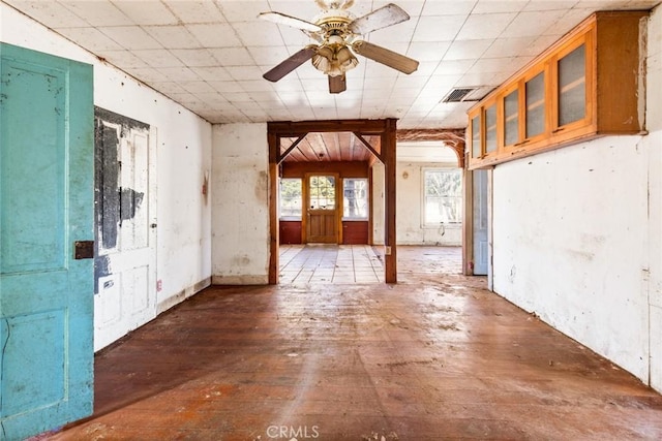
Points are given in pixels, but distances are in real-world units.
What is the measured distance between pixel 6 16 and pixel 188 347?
271cm

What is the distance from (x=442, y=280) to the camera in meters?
5.42

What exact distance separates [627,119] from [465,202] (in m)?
3.56

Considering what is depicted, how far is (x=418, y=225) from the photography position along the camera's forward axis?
398 inches

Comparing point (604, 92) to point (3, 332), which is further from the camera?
point (604, 92)

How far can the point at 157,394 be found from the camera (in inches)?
85.5

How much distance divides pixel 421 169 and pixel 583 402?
8532 mm

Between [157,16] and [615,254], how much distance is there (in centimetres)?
379

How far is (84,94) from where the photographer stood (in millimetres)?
1904

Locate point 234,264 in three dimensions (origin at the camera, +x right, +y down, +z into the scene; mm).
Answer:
(-1567, 721, 5293)

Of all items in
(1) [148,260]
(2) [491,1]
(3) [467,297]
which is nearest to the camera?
(2) [491,1]

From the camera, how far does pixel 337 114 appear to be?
15.8 ft

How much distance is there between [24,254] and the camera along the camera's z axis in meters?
1.74

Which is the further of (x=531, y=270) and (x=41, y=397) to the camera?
(x=531, y=270)

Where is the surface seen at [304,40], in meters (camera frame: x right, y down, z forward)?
(-0.21, -1.46, 2.65)

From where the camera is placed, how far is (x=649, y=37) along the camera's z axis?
2234 mm

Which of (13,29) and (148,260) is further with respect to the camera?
(148,260)

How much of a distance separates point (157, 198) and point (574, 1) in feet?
13.6

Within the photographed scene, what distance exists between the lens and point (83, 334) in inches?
74.6

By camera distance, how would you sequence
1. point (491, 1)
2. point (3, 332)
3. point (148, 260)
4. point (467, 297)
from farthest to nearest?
1. point (467, 297)
2. point (148, 260)
3. point (491, 1)
4. point (3, 332)

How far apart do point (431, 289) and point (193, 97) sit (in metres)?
4.14

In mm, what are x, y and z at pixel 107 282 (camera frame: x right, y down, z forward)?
(-2019, 559, 2945)

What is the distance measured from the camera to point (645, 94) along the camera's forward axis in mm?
2234
